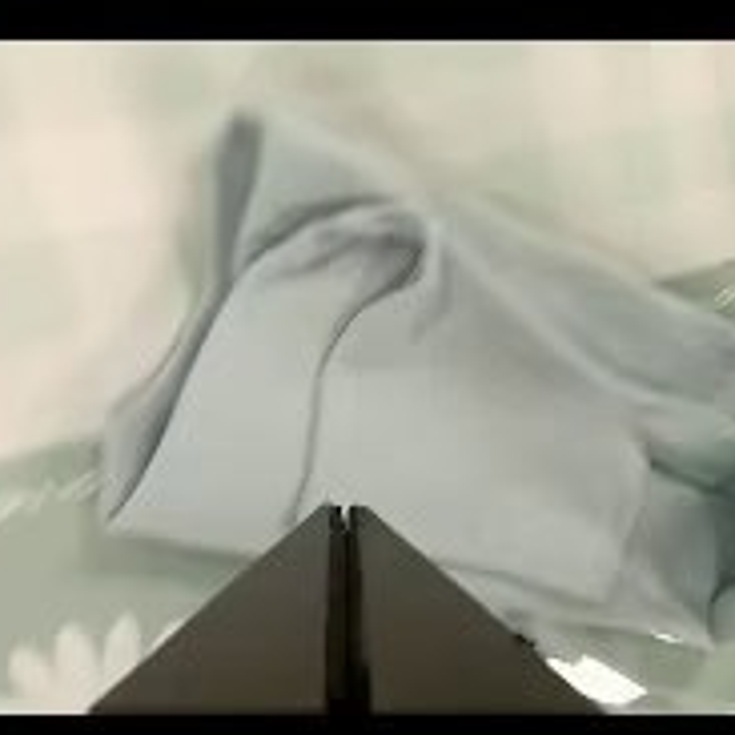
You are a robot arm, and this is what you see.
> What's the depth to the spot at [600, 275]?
about 0.471 m
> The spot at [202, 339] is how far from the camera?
about 0.380 m
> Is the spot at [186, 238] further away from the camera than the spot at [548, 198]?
no
